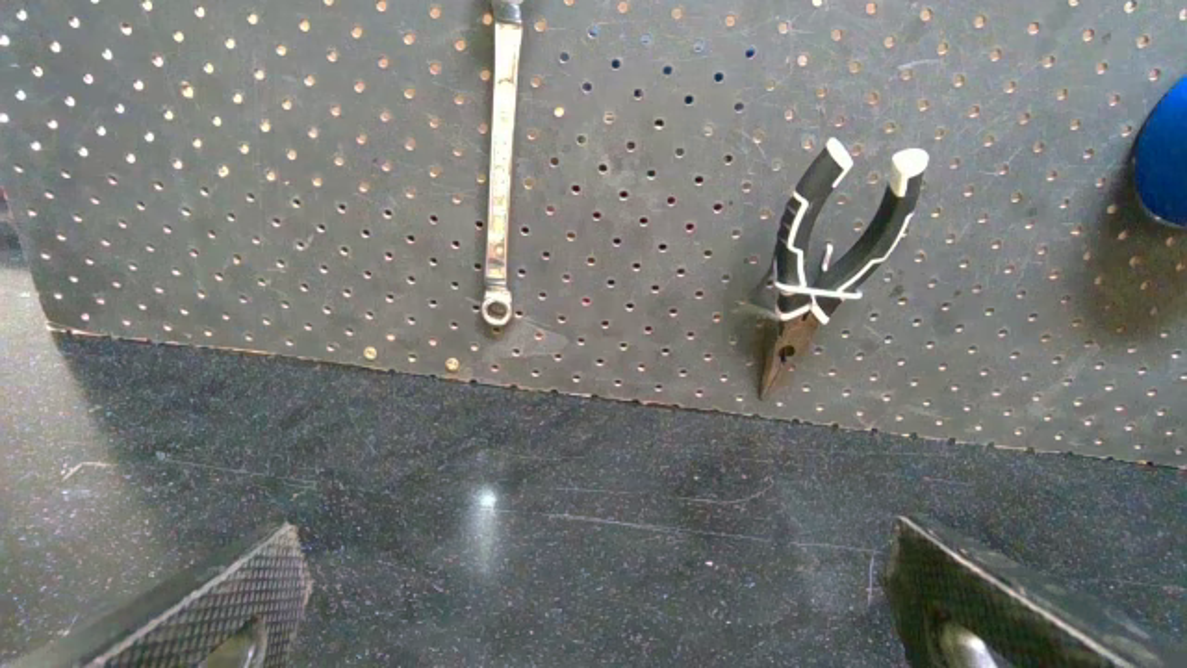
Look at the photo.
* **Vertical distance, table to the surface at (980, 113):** 0.194 m
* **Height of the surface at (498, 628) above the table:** 0.000 m
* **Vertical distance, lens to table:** 0.229 m
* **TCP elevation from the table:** 0.149 m
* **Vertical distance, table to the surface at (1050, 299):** 0.102 m
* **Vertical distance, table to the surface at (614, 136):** 0.161 m
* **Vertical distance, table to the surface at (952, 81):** 0.206 m
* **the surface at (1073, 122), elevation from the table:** 0.194 m
